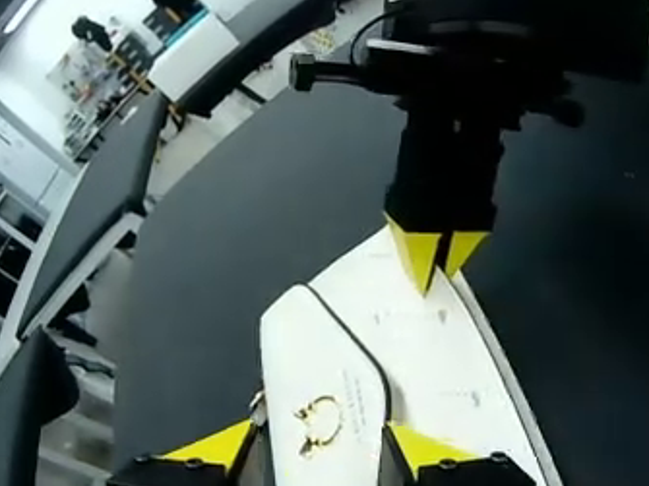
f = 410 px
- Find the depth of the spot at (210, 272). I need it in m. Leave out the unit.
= 0.47
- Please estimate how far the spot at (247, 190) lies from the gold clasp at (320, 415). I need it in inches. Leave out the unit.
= 15
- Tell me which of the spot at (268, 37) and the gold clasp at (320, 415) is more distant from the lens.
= spot at (268, 37)
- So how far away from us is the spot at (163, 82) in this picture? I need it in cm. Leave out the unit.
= 135
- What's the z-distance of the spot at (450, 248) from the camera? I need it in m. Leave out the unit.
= 0.19
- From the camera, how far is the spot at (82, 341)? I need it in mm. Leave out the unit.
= 1350
